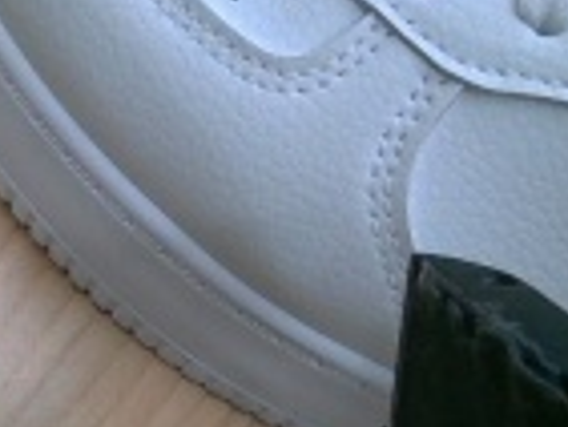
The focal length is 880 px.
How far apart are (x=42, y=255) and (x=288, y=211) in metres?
0.052

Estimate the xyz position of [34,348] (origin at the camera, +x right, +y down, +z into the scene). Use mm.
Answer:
(-44, 23, 148)

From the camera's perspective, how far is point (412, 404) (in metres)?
0.103

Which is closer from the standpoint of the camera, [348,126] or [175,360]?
[348,126]

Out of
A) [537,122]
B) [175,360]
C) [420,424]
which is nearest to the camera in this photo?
[420,424]

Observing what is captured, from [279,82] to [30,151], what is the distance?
0.044 meters

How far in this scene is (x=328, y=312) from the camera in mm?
136

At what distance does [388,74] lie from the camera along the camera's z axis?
127mm

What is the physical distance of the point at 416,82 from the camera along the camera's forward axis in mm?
127

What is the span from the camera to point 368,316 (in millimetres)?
135

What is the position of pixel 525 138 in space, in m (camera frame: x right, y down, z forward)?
(0.031, -0.009, 0.127)

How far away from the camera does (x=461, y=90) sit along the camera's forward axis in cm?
12.7

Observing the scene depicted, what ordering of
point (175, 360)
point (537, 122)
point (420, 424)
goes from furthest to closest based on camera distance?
point (175, 360), point (537, 122), point (420, 424)

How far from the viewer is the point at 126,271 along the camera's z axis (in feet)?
0.478

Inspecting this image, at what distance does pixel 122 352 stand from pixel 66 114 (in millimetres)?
45

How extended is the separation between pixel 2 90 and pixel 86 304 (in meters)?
0.041

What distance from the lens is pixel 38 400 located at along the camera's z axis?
14.4cm

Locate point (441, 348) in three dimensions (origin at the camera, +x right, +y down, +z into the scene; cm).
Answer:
(1.6, 1.4, 9.6)

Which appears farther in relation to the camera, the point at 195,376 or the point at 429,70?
the point at 195,376

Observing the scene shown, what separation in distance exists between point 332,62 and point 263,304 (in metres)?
0.038

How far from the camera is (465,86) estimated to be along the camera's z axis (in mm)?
126

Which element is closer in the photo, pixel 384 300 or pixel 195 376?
pixel 384 300
